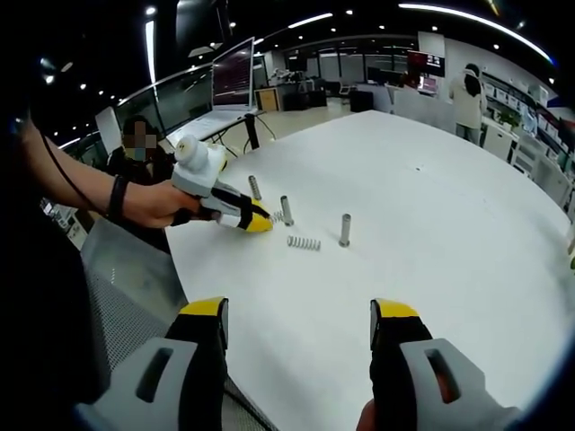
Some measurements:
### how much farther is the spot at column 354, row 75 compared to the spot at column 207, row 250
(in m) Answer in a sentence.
Seen from the camera, the spot at column 354, row 75 lies further off than the spot at column 207, row 250 by about 3.829 m.

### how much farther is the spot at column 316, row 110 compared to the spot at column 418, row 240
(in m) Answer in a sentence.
Seen from the camera, the spot at column 316, row 110 lies further off than the spot at column 418, row 240 by about 3.968 m.

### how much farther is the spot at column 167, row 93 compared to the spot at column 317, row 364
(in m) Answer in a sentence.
Seen from the camera, the spot at column 167, row 93 lies further off than the spot at column 317, row 364 by about 3.639 m.

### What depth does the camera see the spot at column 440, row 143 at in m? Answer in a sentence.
The distance from the camera to the spot at column 440, row 143 comes out to 0.562 m.

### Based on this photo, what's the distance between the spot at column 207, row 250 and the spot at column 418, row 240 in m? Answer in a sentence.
The distance separating the spot at column 207, row 250 and the spot at column 418, row 240 is roughly 0.369 m.

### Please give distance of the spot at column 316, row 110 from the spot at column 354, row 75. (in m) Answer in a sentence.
The distance of the spot at column 316, row 110 from the spot at column 354, row 75 is about 1.833 m.

